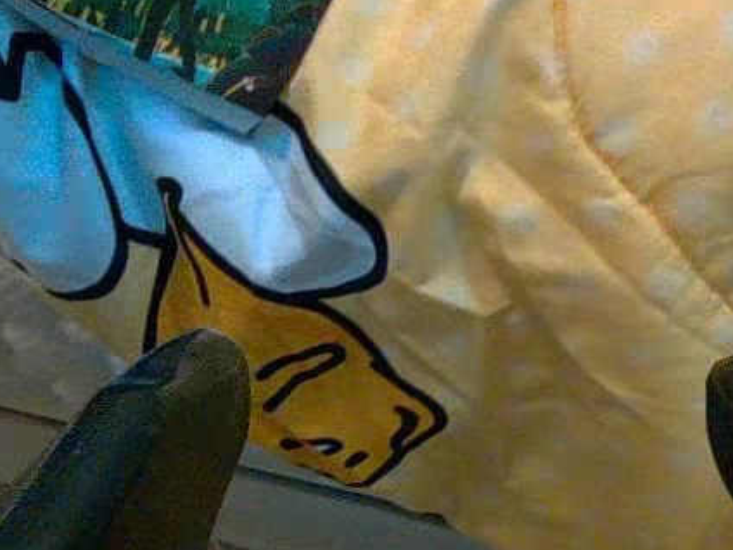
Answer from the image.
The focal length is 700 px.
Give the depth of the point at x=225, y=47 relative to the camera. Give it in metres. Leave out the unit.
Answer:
0.253
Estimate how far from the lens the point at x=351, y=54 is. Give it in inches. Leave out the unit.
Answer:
9.8
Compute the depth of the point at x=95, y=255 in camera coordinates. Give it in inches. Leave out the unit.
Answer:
11.2
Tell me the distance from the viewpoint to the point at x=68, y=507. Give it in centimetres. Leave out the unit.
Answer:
6.2
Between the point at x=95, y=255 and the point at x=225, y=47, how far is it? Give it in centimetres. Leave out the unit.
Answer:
9.7
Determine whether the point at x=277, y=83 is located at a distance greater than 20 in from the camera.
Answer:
No.
